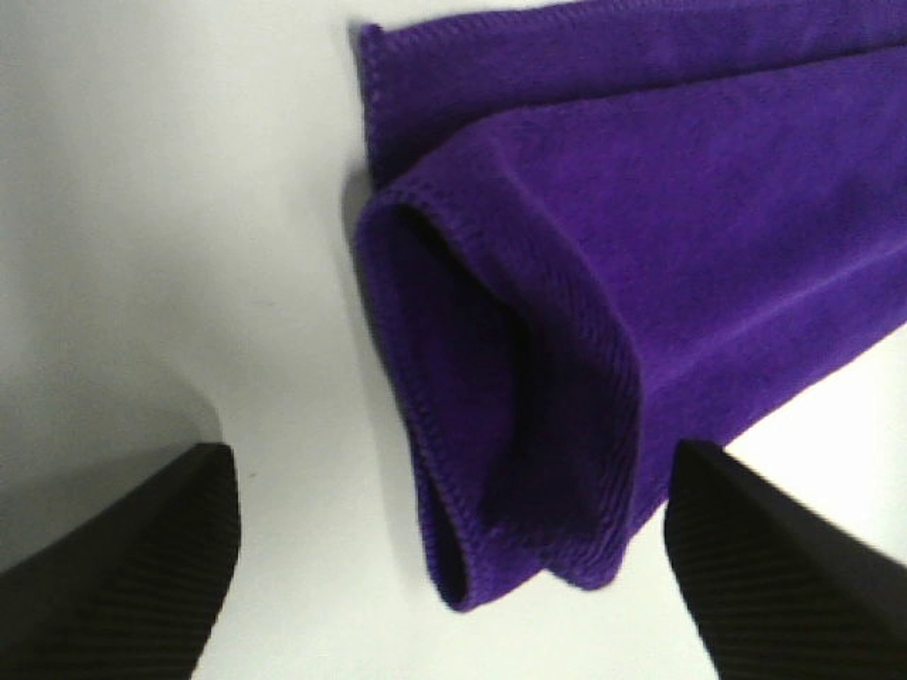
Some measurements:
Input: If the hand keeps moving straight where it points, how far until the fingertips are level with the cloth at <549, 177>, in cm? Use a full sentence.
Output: Along the tool axis, the cloth at <549, 177> sits beyond the tool tip by 3.6 cm.
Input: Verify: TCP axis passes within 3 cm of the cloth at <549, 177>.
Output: No
